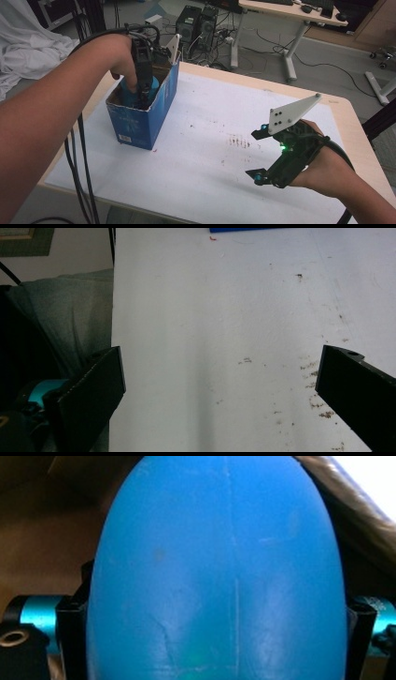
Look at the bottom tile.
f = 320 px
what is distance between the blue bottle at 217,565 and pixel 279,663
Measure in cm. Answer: 2.3
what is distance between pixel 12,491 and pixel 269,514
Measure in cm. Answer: 15.4
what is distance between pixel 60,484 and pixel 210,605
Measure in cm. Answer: 20.0
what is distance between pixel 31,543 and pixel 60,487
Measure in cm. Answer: 9.1
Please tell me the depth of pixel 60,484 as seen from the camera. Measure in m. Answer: 0.222
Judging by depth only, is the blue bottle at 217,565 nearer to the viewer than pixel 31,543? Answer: yes
